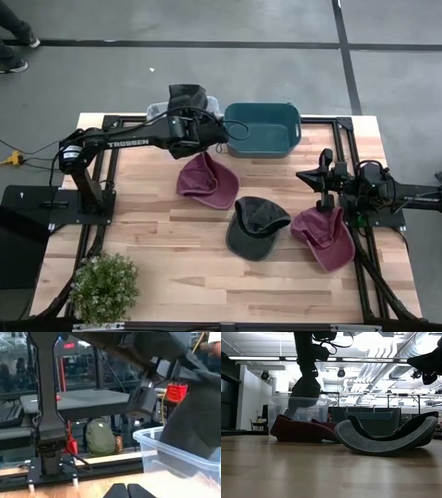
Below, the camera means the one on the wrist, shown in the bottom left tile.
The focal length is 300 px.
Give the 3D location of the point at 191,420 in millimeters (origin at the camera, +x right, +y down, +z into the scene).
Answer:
(123, 9, 466)

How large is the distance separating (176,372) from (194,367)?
0.117 feet

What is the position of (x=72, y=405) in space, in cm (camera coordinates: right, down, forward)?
(-14.6, -3.5, 115.7)

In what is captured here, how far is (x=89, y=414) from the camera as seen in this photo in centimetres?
113.3

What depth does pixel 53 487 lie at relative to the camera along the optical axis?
719 millimetres

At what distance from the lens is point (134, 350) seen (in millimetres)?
398

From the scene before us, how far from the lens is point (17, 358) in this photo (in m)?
3.430

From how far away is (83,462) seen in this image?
837mm

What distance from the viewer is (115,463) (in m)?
0.836

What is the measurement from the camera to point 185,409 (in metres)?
0.475

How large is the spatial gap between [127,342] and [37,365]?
30.9 cm

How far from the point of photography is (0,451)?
1.056 metres

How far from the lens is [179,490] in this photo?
19.38 inches

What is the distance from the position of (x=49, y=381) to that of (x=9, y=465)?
34.6 cm

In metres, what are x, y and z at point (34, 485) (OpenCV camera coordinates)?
(-0.184, 0.172, 0.718)
